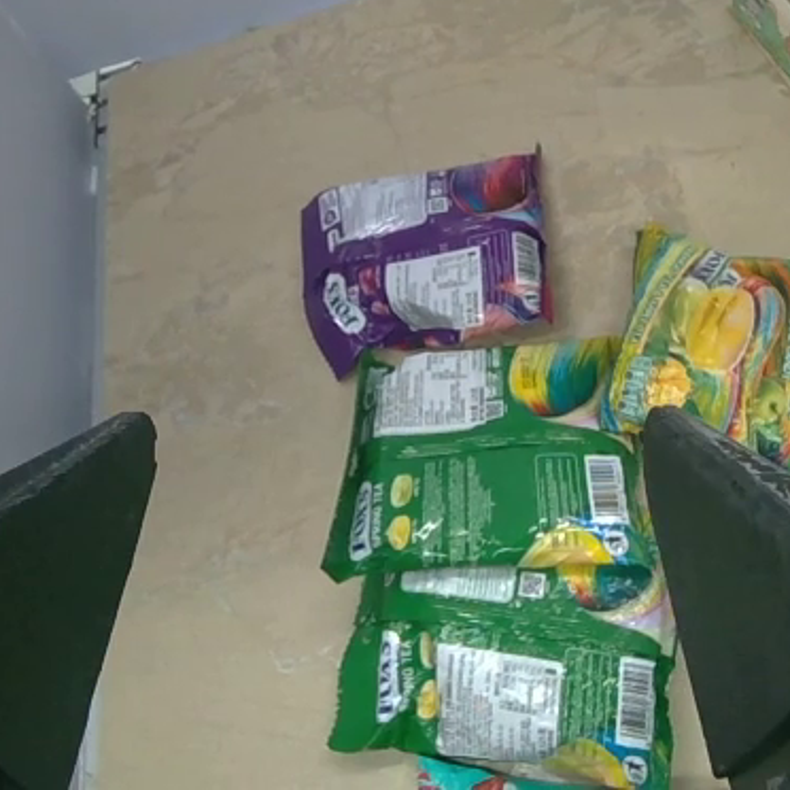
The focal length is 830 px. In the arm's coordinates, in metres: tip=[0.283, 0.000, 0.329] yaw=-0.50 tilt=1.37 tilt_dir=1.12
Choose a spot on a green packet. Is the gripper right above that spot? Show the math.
Green packet: at (485, 461)
Spot straight below the gripper: (554, 634)
Gap right in the image ≈ -0.029 m
Gap up in the image ≈ 0.084 m
Image right, in the arm's axes = (cos(yaw), sin(yaw)) = (cos(-0.50), sin(-0.50)) = (0.878, -0.479)
Image up, in the arm's axes = (-sin(yaw), cos(yaw)) = (0.479, 0.878)
Move = gap right × image right + gap up × image up = -0.029 × (0.878, -0.479) + 0.084 × (0.479, 0.878) = (0.015, 0.088) m
Target = tip + move = (0.283, 0.000) + (0.015, 0.088) = (0.298, 0.088) m
Distance to move = √(0.015² + 0.088²) = 0.089 m
Lined up (within 0.02 m)? 0.089 ≥ 0.02, so no
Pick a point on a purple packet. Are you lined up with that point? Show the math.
Purple packet: at (419, 260)
Spot straight below the gripper: (554, 634)
Gap right in the image ≈ -0.065 m
Gap up in the image ≈ 0.213 m
Image right, in the arm's axes = (cos(yaw), sin(yaw)) = (cos(-0.50), sin(-0.50)) = (0.878, -0.479)
Image up, in the arm's axes = (-sin(yaw), cos(yaw)) = (0.479, 0.878)
Move = gap right × image right + gap up × image up = -0.065 × (0.878, -0.479) + 0.213 × (0.479, 0.878) = (0.045, 0.218) m
Target = tip + move = (0.283, 0.000) + (0.045, 0.218) = (0.328, 0.218) m
Distance to move = √(0.045² + 0.218²) = 0.223 m
Lined up (within 0.02 m)? 0.223 ≥ 0.02, so no
